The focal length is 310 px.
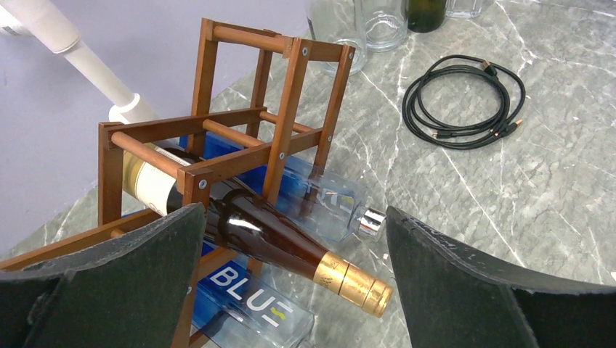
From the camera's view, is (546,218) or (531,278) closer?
(531,278)

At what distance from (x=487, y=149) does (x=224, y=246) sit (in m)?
0.378

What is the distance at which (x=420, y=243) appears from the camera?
10.5 centimetres

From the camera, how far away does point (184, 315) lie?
0.937ft

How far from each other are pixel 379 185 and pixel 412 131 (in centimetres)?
10.4

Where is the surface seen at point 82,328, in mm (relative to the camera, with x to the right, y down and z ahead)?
(-50, 34, 69)

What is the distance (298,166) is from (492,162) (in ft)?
0.892

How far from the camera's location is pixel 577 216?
1.230 ft

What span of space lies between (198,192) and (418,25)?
0.531m

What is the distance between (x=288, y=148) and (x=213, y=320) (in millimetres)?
194

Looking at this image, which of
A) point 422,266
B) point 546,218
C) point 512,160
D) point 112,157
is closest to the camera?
point 422,266

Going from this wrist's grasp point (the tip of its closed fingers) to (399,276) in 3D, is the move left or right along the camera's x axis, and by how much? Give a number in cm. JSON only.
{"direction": "right", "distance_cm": 4.4}

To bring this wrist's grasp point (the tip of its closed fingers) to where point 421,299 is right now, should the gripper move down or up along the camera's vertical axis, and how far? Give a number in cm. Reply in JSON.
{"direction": "down", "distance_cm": 2.4}

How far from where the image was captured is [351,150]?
1.617 ft

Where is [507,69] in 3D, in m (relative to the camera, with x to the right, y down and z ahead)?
(0.319, -0.170, 0.494)

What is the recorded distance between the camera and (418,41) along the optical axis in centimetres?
57.8

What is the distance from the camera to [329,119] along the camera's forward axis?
39.4cm

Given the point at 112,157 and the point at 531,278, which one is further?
the point at 112,157

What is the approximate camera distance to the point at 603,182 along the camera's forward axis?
387mm

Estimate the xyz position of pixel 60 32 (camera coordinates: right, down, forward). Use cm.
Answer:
(-24.2, -14.1, 30.4)

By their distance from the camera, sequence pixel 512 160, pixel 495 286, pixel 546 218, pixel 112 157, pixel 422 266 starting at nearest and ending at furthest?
pixel 495 286 < pixel 422 266 < pixel 112 157 < pixel 546 218 < pixel 512 160

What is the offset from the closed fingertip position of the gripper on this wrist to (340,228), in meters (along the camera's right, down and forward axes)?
(0.043, 0.040, 0.198)

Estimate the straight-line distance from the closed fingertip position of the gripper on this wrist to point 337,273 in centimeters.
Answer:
13.2

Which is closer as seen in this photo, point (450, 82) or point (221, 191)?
point (221, 191)

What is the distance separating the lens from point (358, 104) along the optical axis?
0.536m

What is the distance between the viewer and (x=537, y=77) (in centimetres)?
48.3
